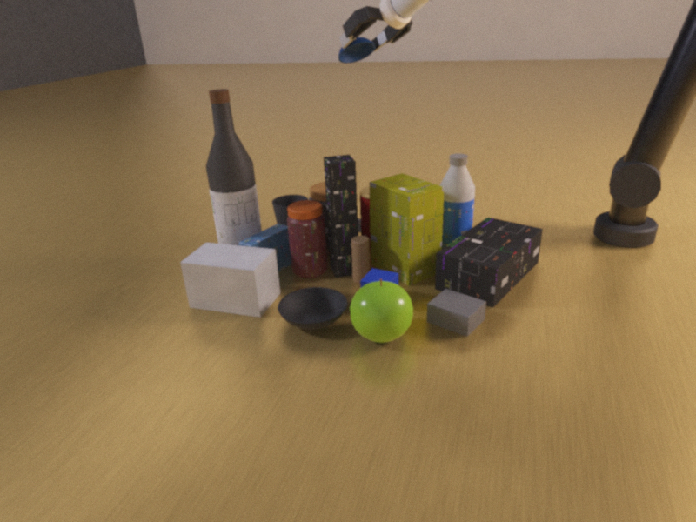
Can you estimate how far the surface at (633, 465) is from the box @ (405, 226)? Answer in a sentence.

I get 43.0 cm.

Where along the depth axis is the cylinder @ (360, 257), counting from the camera? Tell me briefly.

Somewhere near 82.9 cm.

I'd like the distance from the camera to the box @ (405, 226). Answer in a sentence.

I'd estimate 79.8 cm.

Determine whether the bowl @ (357, 50) is located at a distance greater than 52 cm from the camera.

Yes.

Which would the camera see as farther away: the surface at (384, 324) or the surface at (350, 201)? Answer in a sentence.

The surface at (350, 201) is deeper.

Guess how far the surface at (427, 207) is from the lens. Tell me briefly.

79.9 cm or so.

Tell me the distance from the viewpoint to the surface at (633, 465). Tell me briefly.

Around 50.3 cm.

Find the depth of the surface at (95, 511). Tell me briefly.

48.3 cm from the camera.

